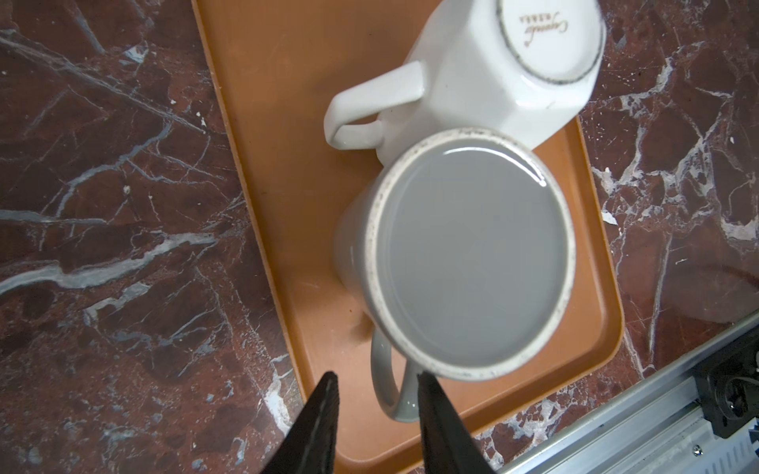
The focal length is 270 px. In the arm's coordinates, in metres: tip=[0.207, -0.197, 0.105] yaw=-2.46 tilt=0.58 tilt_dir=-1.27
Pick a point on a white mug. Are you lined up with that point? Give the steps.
White mug: pixel (502, 66)
Where the gripper would land: (342, 323)
Gap right in the picture ~ 0.042 m
Gap up in the picture ~ 0.106 m
Picture right, in the arm's axes = (cos(yaw), sin(yaw)) = (cos(-2.46), sin(-2.46)) = (-0.777, -0.630)
Picture up, in the arm's axes = (-sin(yaw), cos(yaw)) = (0.630, -0.777)
Move = gap right * picture right + gap up * picture up = 0.042 * (-0.777, -0.630) + 0.106 * (0.630, -0.777) = (0.034, -0.109) m
Goal = tip + move = (0.207, -0.197) + (0.034, -0.109) = (0.241, -0.306) m
Distance to move = sqrt(0.034**2 + (-0.109)**2) = 0.114 m
Lined up (within 0.02 m)? 0.114 >= 0.02, so no
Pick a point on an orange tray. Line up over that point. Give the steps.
Orange tray: pixel (288, 51)
Where the gripper would land: (342, 323)
Gap right in the picture ~ -0.040 m
Gap up in the picture ~ 0.175 m
Picture right, in the arm's axes = (cos(yaw), sin(yaw)) = (cos(-2.46), sin(-2.46)) = (-0.777, -0.630)
Picture up, in the arm's axes = (-sin(yaw), cos(yaw)) = (0.630, -0.777)
Move = gap right * picture right + gap up * picture up = -0.040 * (-0.777, -0.630) + 0.175 * (0.630, -0.777) = (0.141, -0.111) m
Goal = tip + move = (0.207, -0.197) + (0.141, -0.111) = (0.348, -0.308) m
Distance to move = sqrt(0.141**2 + (-0.111)**2) = 0.179 m
Lined up to begin with (within 0.02 m)? 0.179 >= 0.02, so no
